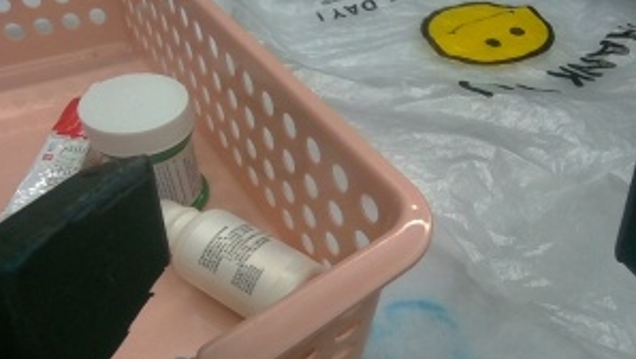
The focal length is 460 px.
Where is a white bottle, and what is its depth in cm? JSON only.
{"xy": [242, 266], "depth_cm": 16.2}
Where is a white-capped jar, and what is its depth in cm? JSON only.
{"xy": [135, 110], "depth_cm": 17.6}
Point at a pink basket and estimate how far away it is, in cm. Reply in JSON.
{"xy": [77, 13], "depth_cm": 27.8}
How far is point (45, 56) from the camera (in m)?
0.280
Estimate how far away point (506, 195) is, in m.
0.241
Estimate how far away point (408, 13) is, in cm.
36.0
